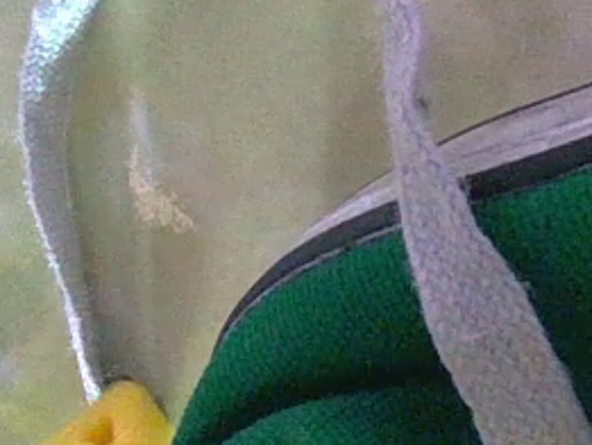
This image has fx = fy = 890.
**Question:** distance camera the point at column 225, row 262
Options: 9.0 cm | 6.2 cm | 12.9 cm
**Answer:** 12.9 cm

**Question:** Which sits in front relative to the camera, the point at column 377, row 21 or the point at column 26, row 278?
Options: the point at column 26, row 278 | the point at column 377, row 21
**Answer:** the point at column 377, row 21

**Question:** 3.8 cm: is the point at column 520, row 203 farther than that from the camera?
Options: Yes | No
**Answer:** Yes

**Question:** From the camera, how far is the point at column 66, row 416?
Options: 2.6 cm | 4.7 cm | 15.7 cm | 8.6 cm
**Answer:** 15.7 cm

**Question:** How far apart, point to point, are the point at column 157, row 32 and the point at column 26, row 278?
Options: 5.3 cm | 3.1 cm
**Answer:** 5.3 cm

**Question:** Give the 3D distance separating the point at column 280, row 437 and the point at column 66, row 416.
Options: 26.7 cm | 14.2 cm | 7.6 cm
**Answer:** 7.6 cm

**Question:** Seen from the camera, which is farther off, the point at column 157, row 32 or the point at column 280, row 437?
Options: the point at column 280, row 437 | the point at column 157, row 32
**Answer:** the point at column 157, row 32

